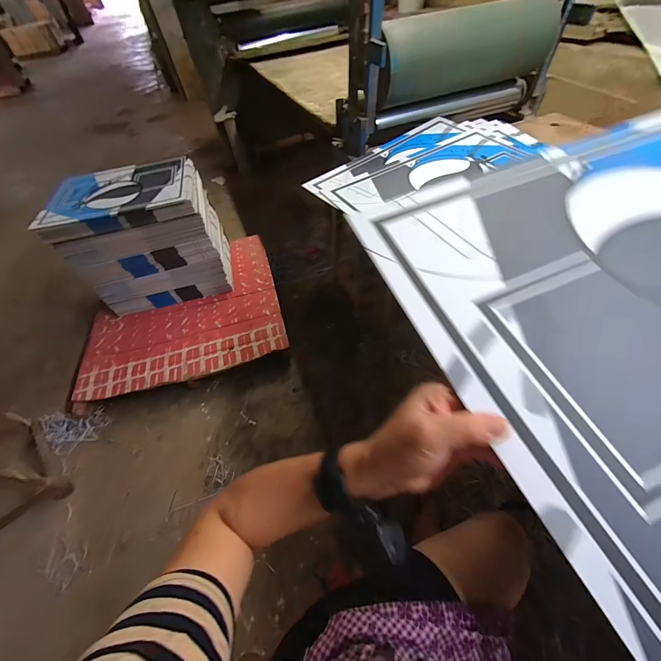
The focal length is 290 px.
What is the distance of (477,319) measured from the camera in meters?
0.261

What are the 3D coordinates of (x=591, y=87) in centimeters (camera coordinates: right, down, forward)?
(144.7, -134.6, 159.3)

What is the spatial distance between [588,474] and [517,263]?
7.40 inches

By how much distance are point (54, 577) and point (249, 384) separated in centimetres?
91.1

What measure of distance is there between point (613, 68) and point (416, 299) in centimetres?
230.8

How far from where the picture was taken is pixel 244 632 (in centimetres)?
85.2

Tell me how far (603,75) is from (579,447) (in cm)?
235.7

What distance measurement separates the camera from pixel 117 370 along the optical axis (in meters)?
1.328

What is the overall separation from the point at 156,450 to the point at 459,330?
4.560 feet

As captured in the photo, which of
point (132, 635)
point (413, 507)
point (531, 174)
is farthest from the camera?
point (413, 507)

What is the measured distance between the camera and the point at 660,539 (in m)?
0.180

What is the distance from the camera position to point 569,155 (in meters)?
0.362

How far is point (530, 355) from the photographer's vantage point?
0.791 ft

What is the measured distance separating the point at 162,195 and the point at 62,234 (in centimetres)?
41.0

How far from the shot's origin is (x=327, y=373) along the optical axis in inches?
50.16

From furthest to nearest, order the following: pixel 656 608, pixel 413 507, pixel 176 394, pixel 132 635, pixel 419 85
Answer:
pixel 176 394, pixel 419 85, pixel 413 507, pixel 132 635, pixel 656 608

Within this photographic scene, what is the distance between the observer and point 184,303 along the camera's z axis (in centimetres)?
152.7

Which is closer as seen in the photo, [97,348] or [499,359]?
[499,359]

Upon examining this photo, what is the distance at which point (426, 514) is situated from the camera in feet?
3.150

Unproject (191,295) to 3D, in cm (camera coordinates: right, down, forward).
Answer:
(-73.1, -18.5, 151.6)

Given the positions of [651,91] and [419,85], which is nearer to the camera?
[419,85]

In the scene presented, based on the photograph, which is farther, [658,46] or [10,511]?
[658,46]

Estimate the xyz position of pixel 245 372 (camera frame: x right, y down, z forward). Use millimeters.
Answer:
(-399, 198, 1347)
